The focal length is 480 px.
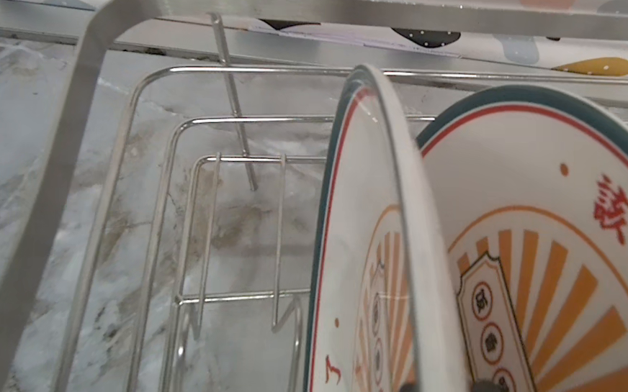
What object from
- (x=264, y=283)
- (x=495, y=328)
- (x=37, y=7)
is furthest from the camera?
(x=37, y=7)

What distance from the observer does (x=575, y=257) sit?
0.105 m

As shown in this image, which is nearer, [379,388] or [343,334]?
[379,388]

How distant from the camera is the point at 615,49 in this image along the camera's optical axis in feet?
0.974

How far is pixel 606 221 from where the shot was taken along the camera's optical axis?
9.6 cm

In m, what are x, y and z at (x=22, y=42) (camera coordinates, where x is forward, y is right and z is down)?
(0.319, -0.156, -0.084)

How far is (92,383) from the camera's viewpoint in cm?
24.6

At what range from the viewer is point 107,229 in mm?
272

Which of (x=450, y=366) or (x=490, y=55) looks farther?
(x=490, y=55)

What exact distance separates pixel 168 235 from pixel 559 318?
0.204 m

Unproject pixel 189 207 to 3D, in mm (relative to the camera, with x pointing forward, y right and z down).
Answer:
(272, -57, 3)

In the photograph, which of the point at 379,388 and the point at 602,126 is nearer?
the point at 602,126

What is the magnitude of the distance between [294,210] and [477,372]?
155mm

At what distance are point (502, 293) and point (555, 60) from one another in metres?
0.251

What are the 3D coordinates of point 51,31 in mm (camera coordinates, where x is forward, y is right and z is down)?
(329, -147, -93)

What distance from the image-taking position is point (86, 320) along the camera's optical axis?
0.842ft

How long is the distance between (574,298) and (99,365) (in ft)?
0.685

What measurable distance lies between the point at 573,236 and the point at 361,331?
0.282 feet

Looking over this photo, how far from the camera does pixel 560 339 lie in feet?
0.354

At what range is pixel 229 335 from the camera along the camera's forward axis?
0.818 ft

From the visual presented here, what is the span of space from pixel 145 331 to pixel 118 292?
22mm

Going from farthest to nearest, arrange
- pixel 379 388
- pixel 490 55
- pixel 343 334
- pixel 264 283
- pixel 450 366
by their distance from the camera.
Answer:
pixel 490 55
pixel 264 283
pixel 343 334
pixel 379 388
pixel 450 366

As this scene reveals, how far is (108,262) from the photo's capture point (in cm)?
26.6
